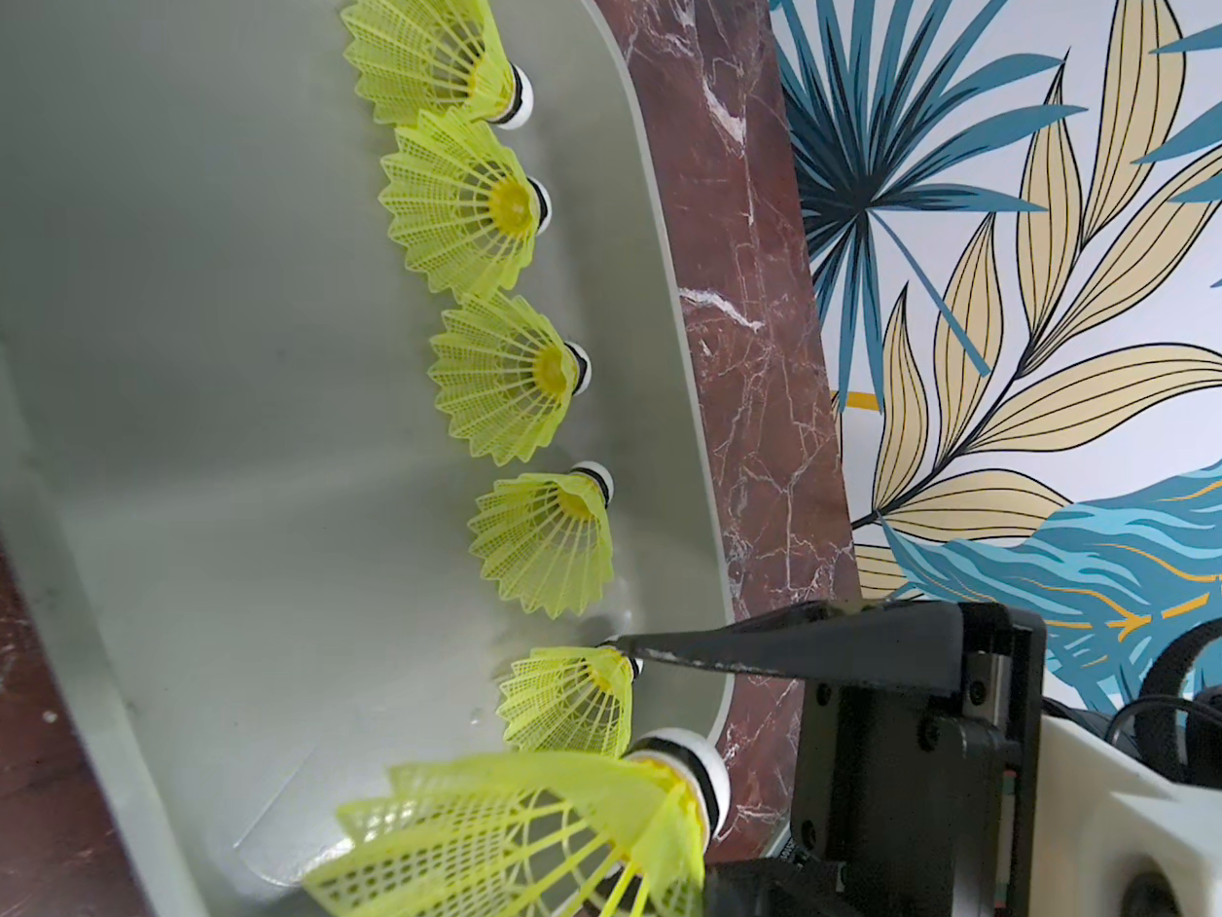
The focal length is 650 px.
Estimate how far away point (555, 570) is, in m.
0.304
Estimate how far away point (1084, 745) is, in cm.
14.6
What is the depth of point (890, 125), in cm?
62.8
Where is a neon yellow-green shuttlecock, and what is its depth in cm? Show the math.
Pixel: (467, 203)
Edges: (406, 248), (515, 156)
Span in pixels = √((515 − 406)² + (248 − 156)²) = 143 px
Real span ≈ 6.2 cm
Depth = focal length × real span / span in pixels = 650 × 6.2 / 143 = 28.2 cm
